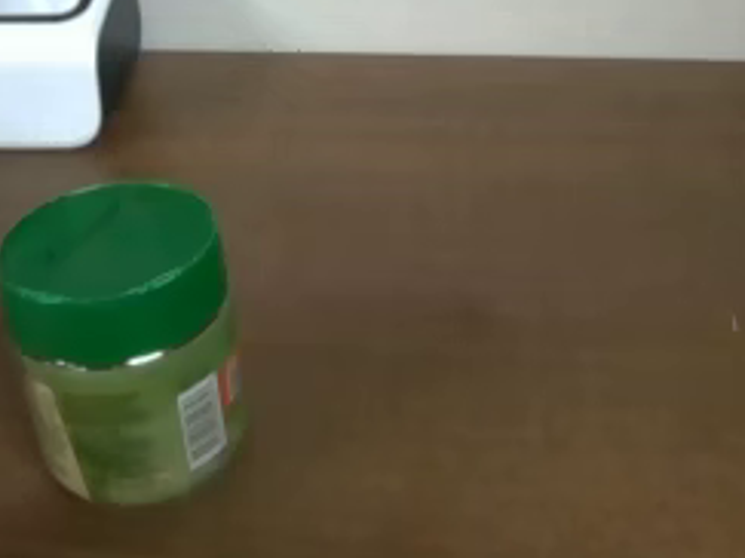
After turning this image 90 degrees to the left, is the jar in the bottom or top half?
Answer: bottom
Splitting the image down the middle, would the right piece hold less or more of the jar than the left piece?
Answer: less
